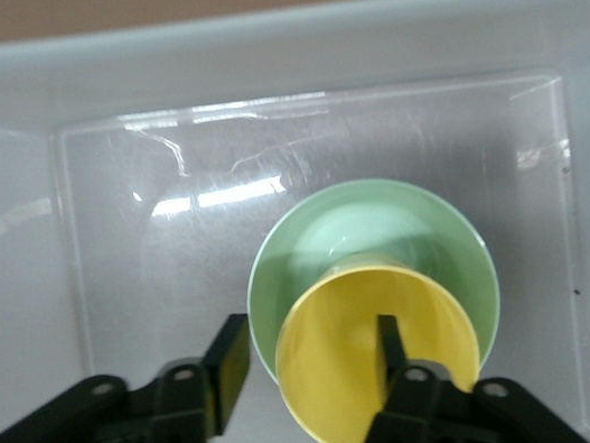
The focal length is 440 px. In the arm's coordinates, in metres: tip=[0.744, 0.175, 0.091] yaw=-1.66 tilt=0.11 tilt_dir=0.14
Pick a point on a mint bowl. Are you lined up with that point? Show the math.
Mint bowl: pixel (436, 225)
Going straight down, the gripper lands at: (321, 312)
Error right in the picture: about 0.062 m
Error up in the picture: about 0.044 m
Picture right, in the arm's axes = (cos(yaw), sin(yaw)) = (cos(-1.66), sin(-1.66)) = (-0.089, -0.996)
Picture up, in the arm's axes = (-sin(yaw), cos(yaw)) = (0.996, -0.089)
Move = error right * picture right + error up * picture up = 0.062 * (-0.089, -0.996) + 0.044 * (0.996, -0.089) = (0.038, -0.066) m
Goal = tip + move = (0.744, 0.175) + (0.038, -0.066) = (0.782, 0.109) m
Length of the move = sqrt(0.038^2 + (-0.066)^2) = 0.076 m
Lined up (within 0.02 m)? 0.076 >= 0.02, so no
